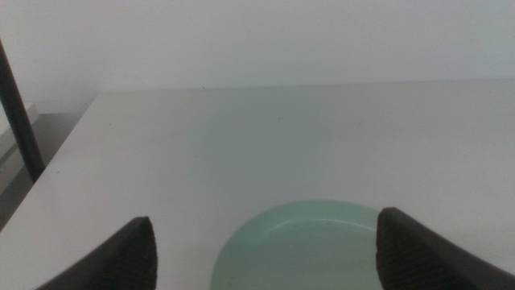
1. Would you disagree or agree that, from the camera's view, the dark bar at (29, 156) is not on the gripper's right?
agree
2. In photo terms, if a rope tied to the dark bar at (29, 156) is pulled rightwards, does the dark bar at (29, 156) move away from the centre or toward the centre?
toward the centre
